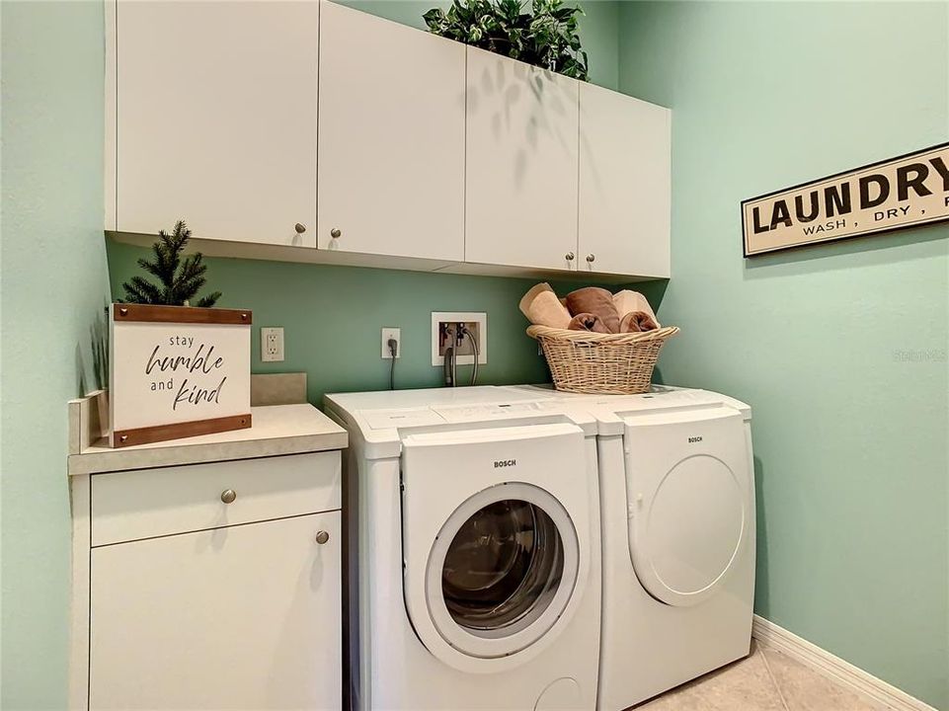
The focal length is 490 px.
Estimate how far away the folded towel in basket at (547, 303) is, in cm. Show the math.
Opposite edges: (535, 285), (566, 329)
True size ≈ 20.7 cm
Size in pixels = √((566 - 535)² + (329 - 285)²) = 54 px
Distance = focal length × true size / size in pixels = 490 × 20.7 / 54 = 187.8 cm
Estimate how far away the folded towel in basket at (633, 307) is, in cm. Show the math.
Opposite edges: (628, 289), (639, 331)
True size ≈ 17.7 cm
Size in pixels = √((639 - 628)² + (331 - 289)²) = 43 px
Distance = focal length × true size / size in pixels = 490 × 17.7 / 43 = 201.7 cm
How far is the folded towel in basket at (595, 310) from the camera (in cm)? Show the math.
Opposite edges: (567, 310), (617, 310)
True size ≈ 19.2 cm
Size in pixels = 617 - 567 = 50 px
Distance = focal length × true size / size in pixels = 490 × 19.2 / 50 = 188.2 cm
